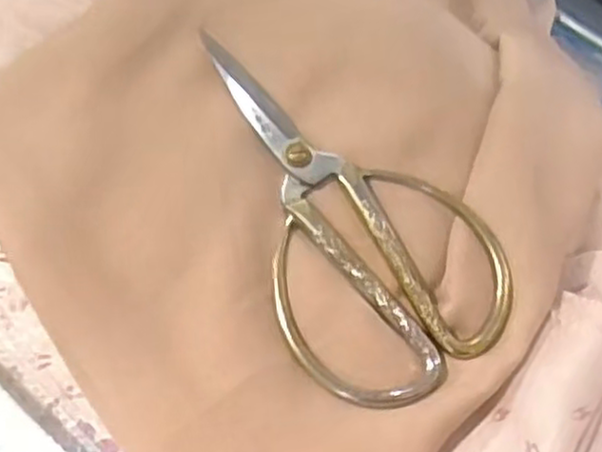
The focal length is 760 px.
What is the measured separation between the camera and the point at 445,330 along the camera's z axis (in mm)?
273

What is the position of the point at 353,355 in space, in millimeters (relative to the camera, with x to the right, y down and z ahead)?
(19, 46, 272)

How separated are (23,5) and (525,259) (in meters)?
0.231

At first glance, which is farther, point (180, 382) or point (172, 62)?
point (172, 62)

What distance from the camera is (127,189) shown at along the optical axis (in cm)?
28.3

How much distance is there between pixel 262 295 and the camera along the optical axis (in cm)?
27.3

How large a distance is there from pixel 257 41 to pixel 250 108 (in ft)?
0.097

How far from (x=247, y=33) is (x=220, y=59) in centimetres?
1.6

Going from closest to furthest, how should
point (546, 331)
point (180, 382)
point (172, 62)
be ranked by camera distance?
point (180, 382) → point (546, 331) → point (172, 62)

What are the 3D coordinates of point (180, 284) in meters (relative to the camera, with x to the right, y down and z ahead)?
(-0.042, 0.020, 0.267)

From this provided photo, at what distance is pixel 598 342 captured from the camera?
0.877 feet

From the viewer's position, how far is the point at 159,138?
0.293m

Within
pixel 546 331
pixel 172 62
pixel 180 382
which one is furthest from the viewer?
pixel 172 62

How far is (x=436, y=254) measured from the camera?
11.30 inches

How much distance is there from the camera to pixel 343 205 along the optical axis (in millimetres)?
288

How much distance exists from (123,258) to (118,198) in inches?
0.98

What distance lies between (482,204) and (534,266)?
1.24 inches

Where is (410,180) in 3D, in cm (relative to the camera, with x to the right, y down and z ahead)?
(4.2, -1.8, 29.3)

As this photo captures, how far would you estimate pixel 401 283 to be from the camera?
27.7 cm

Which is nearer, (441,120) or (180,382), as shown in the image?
(180,382)

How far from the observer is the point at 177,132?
29.4 cm

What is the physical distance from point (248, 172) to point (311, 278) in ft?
0.153

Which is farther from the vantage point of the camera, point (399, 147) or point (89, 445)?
point (399, 147)
